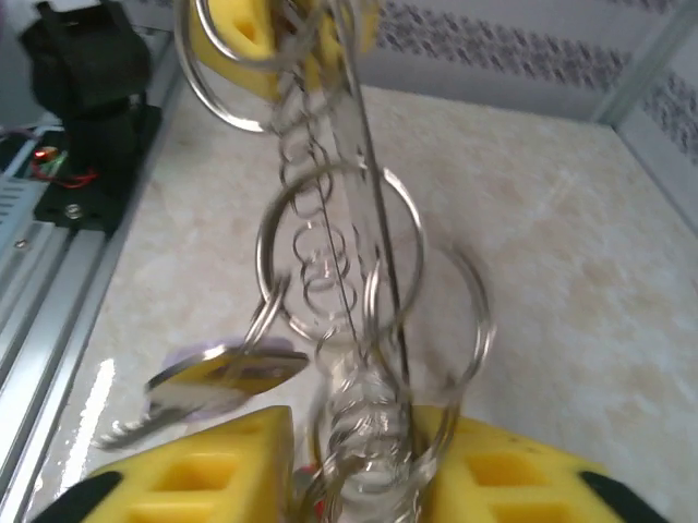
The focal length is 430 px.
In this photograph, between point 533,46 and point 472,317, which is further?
point 533,46

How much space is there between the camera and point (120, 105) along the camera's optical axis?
38.7cm

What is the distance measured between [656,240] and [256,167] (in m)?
0.52

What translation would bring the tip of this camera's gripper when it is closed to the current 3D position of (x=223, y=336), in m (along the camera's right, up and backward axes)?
(-0.104, -0.022, -0.256)

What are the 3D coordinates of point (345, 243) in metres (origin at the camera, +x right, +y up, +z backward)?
(-0.004, 0.022, -0.427)

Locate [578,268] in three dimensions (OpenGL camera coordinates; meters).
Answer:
(0.266, -0.003, -0.494)

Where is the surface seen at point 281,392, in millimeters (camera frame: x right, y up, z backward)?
(-52, -97, -329)

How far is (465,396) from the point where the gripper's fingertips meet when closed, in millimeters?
293

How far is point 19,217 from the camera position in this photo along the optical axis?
381 millimetres

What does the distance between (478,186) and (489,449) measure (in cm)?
52.3

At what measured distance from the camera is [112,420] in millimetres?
293

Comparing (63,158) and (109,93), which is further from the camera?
(63,158)

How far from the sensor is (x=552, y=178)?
0.61 meters

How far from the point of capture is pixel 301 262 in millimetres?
402

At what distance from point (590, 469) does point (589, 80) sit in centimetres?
86.3

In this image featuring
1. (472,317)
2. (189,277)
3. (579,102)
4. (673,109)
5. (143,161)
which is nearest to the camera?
(189,277)

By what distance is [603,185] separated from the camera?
62.2 centimetres

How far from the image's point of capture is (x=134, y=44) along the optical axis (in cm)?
35.9

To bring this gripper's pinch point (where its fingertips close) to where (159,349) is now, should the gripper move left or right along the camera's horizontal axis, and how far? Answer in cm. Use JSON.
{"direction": "left", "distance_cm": 14.8}

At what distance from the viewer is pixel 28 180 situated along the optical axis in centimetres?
40.8

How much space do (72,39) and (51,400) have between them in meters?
0.27

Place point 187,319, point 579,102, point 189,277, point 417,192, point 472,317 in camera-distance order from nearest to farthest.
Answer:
point 187,319
point 189,277
point 472,317
point 417,192
point 579,102

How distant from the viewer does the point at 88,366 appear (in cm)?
31.2

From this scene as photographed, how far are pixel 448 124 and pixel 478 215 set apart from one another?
19.5 centimetres

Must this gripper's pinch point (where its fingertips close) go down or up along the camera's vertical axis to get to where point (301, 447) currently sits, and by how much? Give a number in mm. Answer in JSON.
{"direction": "down", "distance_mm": 94}

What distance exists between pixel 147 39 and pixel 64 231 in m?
0.38

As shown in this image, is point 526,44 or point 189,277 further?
point 526,44
